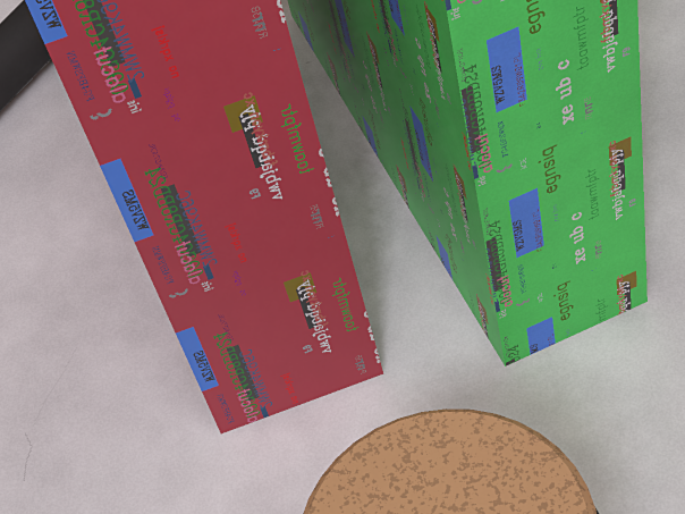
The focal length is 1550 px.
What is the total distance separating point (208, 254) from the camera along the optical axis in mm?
452

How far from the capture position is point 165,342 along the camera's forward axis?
54.9 centimetres

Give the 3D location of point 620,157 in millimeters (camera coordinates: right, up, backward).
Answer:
(83, 30, -461)

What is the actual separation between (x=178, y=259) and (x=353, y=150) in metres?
0.155

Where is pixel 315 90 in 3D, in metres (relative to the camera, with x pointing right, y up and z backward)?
(-0.011, 0.066, -0.613)

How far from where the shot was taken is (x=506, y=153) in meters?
0.439

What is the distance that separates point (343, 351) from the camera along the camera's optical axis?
0.507 metres

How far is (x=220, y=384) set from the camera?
1.641 ft

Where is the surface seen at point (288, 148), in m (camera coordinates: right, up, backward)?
(-0.015, 0.030, -0.430)

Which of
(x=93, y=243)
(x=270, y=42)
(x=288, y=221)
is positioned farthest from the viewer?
(x=93, y=243)

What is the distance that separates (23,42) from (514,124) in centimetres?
26.9

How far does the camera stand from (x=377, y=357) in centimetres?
51.6

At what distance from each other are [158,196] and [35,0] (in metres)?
0.079

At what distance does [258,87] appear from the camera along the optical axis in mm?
410

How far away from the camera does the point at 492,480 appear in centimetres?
35.0

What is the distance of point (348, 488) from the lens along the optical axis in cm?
35.5

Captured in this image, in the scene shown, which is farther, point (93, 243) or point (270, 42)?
point (93, 243)

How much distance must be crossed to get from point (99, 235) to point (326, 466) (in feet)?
0.461

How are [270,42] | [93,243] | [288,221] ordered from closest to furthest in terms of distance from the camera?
[270,42] < [288,221] < [93,243]

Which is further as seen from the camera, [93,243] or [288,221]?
[93,243]

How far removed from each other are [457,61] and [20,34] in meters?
0.277

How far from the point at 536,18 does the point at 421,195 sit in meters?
0.135
